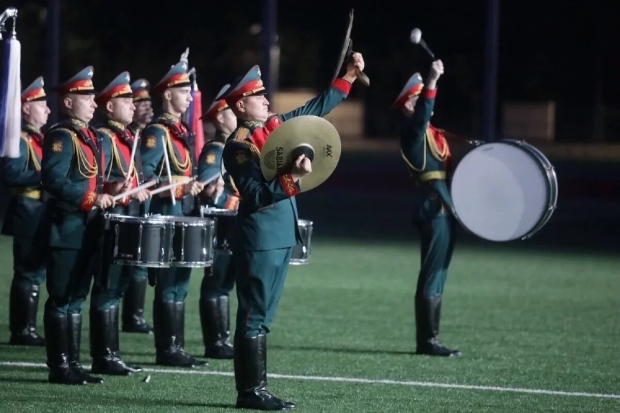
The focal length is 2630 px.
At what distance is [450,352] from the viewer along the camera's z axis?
61.0ft

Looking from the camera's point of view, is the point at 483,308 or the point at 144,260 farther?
the point at 483,308

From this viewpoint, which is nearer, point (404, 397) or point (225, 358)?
point (404, 397)

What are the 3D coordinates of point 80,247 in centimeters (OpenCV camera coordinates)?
(-136, 24, 1566)

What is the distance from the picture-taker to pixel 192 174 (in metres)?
18.1

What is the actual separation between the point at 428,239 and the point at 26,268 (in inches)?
119

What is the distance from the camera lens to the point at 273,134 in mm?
13508

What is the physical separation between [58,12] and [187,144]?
55.6 feet

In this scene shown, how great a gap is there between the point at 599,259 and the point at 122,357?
14.0m

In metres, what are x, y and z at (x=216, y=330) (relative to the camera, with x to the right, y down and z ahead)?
(-0.66, 0.87, 18.56)

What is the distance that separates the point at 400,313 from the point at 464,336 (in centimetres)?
252

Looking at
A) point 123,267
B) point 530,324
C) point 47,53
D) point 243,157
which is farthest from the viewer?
point 47,53

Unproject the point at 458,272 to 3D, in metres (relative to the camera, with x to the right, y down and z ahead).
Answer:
(1.60, 0.71, 28.25)

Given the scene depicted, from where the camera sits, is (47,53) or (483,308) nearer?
(483,308)

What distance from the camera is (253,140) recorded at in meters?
14.2

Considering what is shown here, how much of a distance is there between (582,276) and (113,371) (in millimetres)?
11947

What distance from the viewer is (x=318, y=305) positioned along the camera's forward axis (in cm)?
2345

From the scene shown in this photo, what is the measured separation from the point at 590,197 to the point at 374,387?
3474 cm

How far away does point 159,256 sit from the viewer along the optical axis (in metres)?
15.7

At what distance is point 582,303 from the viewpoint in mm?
24016

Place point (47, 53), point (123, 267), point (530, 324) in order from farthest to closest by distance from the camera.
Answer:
point (47, 53) > point (530, 324) > point (123, 267)

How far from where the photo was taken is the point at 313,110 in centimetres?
1446

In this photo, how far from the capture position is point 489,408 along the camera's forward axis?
14820 mm
